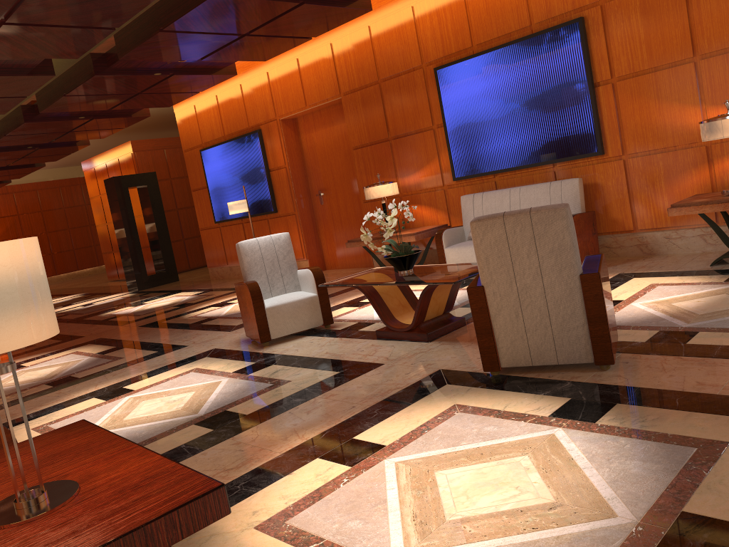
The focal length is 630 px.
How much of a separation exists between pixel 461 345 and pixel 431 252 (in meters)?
4.24

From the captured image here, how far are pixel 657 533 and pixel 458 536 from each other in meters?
0.63

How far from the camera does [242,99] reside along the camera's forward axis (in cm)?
1102

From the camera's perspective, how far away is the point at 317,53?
950 centimetres

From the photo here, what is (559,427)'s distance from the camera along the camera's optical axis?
2.89 meters

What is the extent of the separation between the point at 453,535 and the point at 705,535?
2.59 ft

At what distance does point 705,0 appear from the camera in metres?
5.81

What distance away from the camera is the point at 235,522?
2.57 meters

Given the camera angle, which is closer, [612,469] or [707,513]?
[707,513]

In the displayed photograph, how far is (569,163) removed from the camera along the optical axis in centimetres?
704

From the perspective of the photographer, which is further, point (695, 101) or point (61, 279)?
point (61, 279)

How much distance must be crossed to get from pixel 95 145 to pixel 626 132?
17.6m

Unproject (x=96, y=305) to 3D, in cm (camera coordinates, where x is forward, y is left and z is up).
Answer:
(1233, 524, -111)

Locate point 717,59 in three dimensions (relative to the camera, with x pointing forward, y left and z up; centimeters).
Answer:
(583, -327, 174)

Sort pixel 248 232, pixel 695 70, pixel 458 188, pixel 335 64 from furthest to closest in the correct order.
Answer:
pixel 248 232, pixel 335 64, pixel 458 188, pixel 695 70

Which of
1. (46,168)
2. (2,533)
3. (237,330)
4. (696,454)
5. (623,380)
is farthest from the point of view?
(46,168)

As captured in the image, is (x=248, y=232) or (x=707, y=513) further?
(x=248, y=232)

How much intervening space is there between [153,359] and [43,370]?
1420 millimetres

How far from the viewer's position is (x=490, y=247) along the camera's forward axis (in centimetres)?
353

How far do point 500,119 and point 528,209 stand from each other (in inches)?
170

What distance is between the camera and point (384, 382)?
4045 millimetres

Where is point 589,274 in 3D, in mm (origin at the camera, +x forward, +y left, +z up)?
(3365, -1202, -140)

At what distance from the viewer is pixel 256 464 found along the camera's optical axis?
3.12 meters
